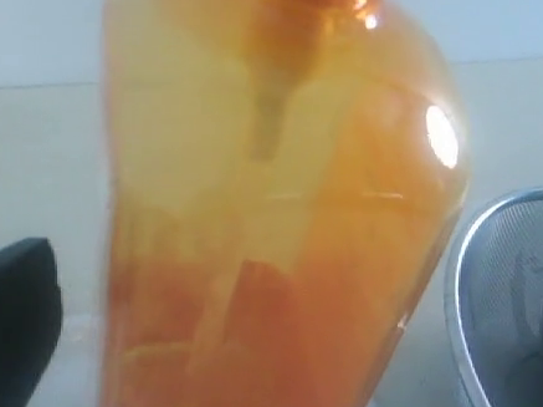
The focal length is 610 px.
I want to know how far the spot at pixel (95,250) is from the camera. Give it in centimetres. Roughly 34.5 centimetres from the viewpoint.
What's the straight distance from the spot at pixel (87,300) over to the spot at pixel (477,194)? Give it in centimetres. 27.5 centimetres
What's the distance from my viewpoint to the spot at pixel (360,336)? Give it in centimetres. I'd estimate 33.2 centimetres.
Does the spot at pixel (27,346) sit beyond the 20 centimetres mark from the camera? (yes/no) no
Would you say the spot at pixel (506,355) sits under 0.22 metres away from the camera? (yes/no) no
